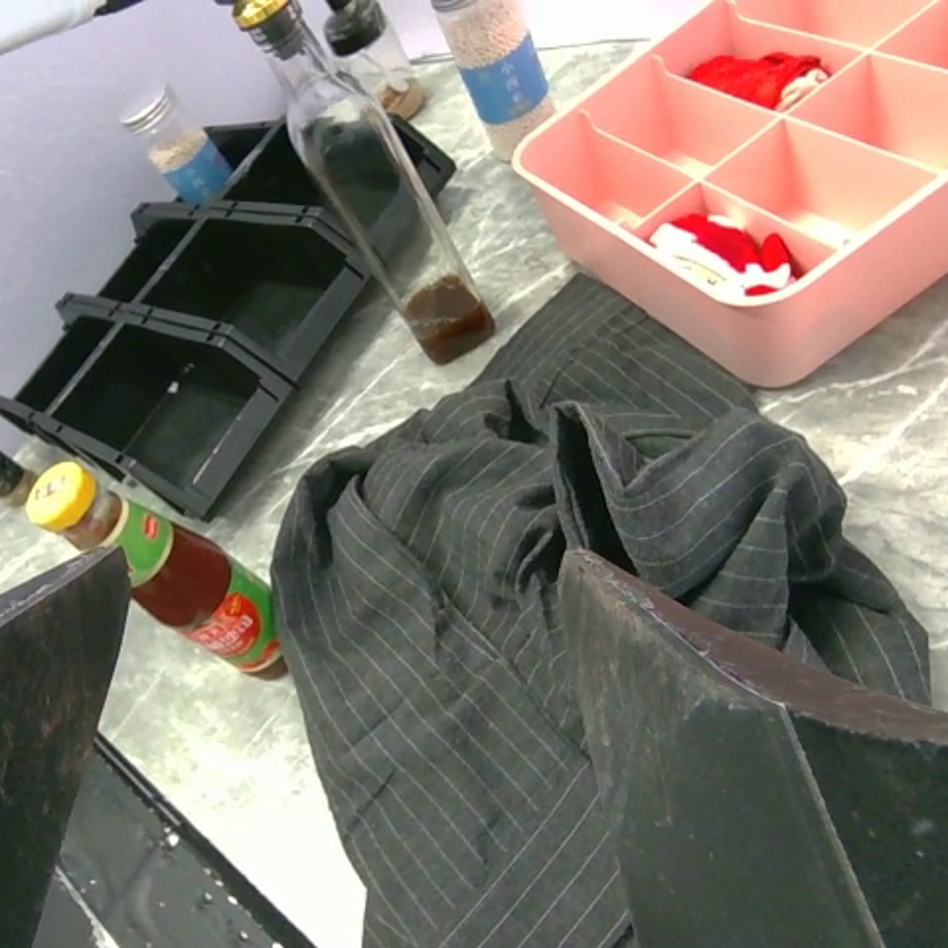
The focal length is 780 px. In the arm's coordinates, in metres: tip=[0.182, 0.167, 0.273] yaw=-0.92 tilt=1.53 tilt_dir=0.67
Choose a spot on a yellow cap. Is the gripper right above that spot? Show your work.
Yellow cap: pixel (64, 492)
Where the gripper would land: (656, 838)
Offset right in the image ≈ -0.199 m
Offset up in the image ≈ 0.133 m
Image right, in the arm's axes = (cos(yaw), sin(yaw)) = (cos(-0.92), sin(-0.92)) = (0.606, -0.796)
Image up, in the arm's axes = (-sin(yaw), cos(yaw)) = (0.796, 0.606)
Move = offset right × image right + offset up × image up = -0.199 × (0.606, -0.796) + 0.133 × (0.796, 0.606) = (-0.015, 0.239) m
Goal = tip + move = (0.182, 0.167) + (-0.015, 0.239) = (0.167, 0.406) m
Length of the move = √((-0.015)² + 0.239²) = 0.239 m
Lined up (within 0.02 m)? 0.239 ≥ 0.02, so no
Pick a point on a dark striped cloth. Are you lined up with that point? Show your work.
Dark striped cloth: pixel (599, 439)
Where the gripper would land: (656, 838)
Offset right in the image ≈ 0.032 m (measured parallel to the ground, though from here the point appears left of the landing spot)
Offset up in the image ≈ 0.116 m
Image right, in the arm's axes = (cos(yaw), sin(yaw)) = (cos(-0.92), sin(-0.92)) = (0.606, -0.796)
Image up, in the arm's axes = (-sin(yaw), cos(yaw)) = (0.796, 0.606)
Move = offset right × image right + offset up × image up = 0.032 × (0.606, -0.796) + 0.116 × (0.796, 0.606) = (0.112, 0.045) m
Goal = tip + move = (0.182, 0.167) + (0.112, 0.045) = (0.294, 0.212) m
Length of the move = √(0.112² + 0.045²) = 0.121 m
Lined up (within 0.02 m)? 0.121 ≥ 0.02, so no
